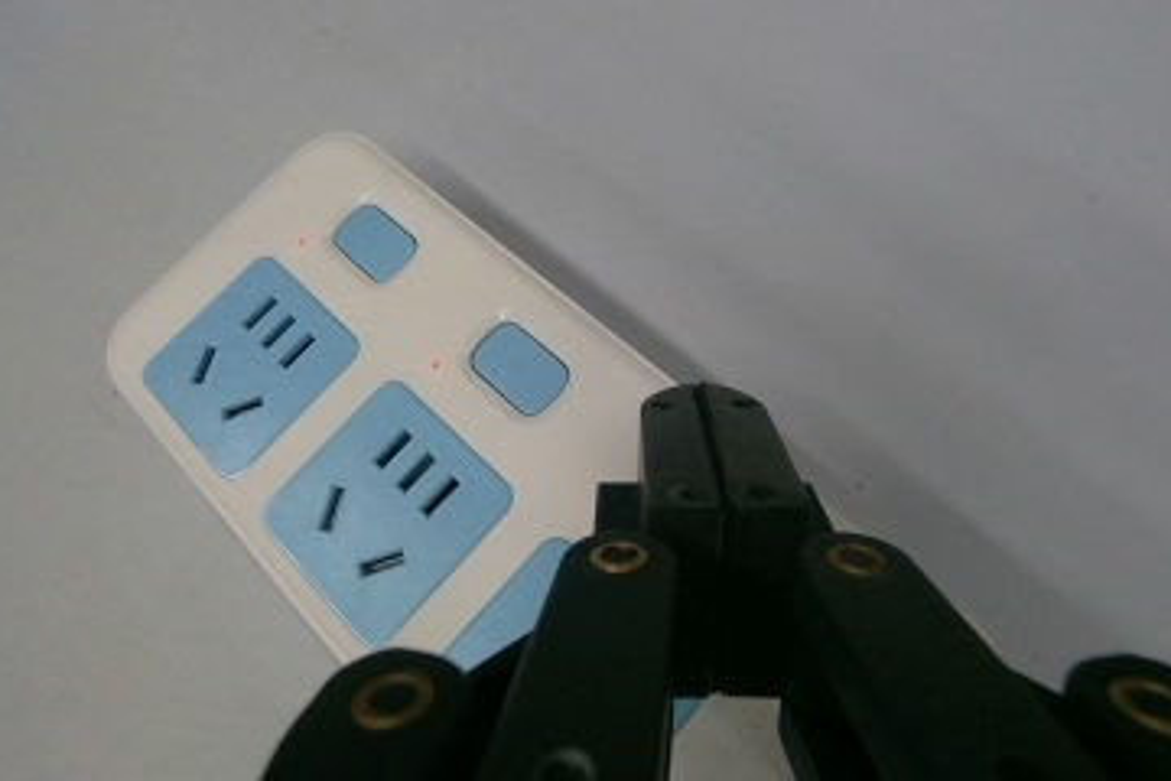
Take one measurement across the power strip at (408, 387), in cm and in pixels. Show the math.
True size ≈ 7.0 cm
Opposite edges: (248, 548), (528, 268)
Size in pixels = √((528 - 248)² + (548 - 268)²) = 396 px
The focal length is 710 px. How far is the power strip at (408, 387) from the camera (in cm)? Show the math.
Distance from the camera = focal length · true size / size in pixels = 710 · 7.0 / 396 = 12.6 cm
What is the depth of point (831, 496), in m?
0.137
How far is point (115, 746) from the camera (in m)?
0.144
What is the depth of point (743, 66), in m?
0.171
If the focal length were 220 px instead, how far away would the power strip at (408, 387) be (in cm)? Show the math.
Distance from the camera = focal length · true size / size in pixels = 220 · 7.0 / 396 = 3.9 cm
